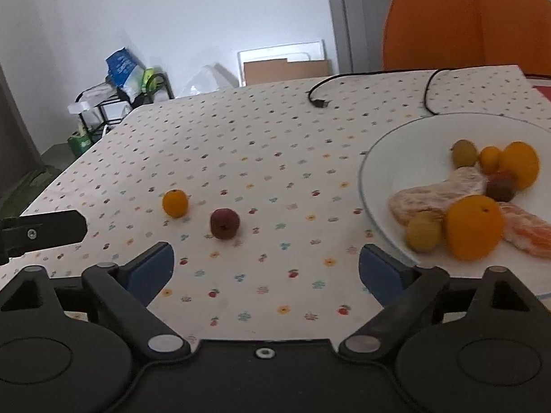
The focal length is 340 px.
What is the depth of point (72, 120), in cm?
226.0
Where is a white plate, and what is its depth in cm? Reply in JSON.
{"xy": [400, 144], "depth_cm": 27.1}
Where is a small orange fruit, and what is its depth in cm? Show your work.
Location: (175, 203)
Edge pixels: (175, 189), (175, 219)
Size in pixels = 219 - 189 = 30 px
True size ≈ 2.7 cm
Distance from the camera = focal length * true size / size in pixels = 340 * 2.7 / 30 = 30.6 cm
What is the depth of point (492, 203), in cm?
17.5
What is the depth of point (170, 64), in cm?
187.3
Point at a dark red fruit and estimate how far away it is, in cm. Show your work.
Location: (225, 224)
Edge pixels: (224, 208), (224, 240)
Size in pixels = 240 - 208 = 32 px
True size ≈ 2.6 cm
Distance from the camera = focal length * true size / size in pixels = 340 * 2.6 / 32 = 27.6 cm
